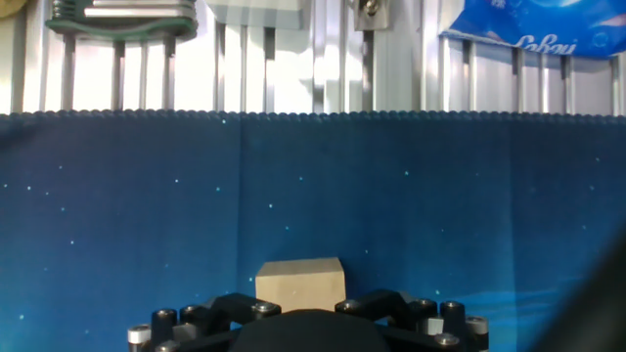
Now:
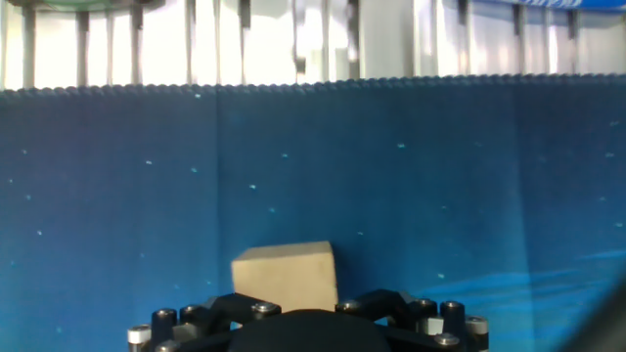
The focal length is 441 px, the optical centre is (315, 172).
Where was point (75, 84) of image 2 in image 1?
[110, 107]
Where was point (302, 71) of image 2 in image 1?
[320, 102]
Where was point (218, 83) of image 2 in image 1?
[243, 111]
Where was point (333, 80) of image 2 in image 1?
[347, 111]
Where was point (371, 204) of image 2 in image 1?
[377, 226]
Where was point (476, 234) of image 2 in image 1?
[471, 255]
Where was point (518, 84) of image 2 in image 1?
[515, 121]
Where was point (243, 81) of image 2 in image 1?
[265, 109]
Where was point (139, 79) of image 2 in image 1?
[170, 105]
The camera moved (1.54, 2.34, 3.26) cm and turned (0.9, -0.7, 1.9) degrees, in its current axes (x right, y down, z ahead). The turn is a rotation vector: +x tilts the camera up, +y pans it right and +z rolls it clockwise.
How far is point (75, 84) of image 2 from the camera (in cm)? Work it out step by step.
Same point in image 1: (110, 107)
Lens distortion: small
With the camera's turn undone = (110, 107) rotated by (-0.9, 0.7, -1.9) degrees = (115, 121)
Shift in x = 115 - 75 = 40 px
Pixels from centre = 115 - 315 = -200 px
Depth = (focal length * move right - pixels from centre * move ahead) / shift = (441 * 1.54 - (-200) * 3.26) / 40 = (679.14 - (-652)) / 40 = 1331.14 / 40 = 33.3 cm
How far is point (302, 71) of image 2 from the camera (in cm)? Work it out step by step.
Same point in image 1: (320, 102)
Lens distortion: small
With the camera's turn undone = (320, 102) rotated by (-0.9, 0.7, -1.9) degrees = (323, 109)
Shift in y = 109 - 71 = 38 px
Pixels from centre = 109 - 172 = -63 px
Depth = (focal length * move down - pixels from centre * move ahead) / shift = (441 * 2.34 - (-63) * 3.26) / 38 = (1031.94 - (-205.38)) / 38 = 1237.32 / 38 = 32.6 cm
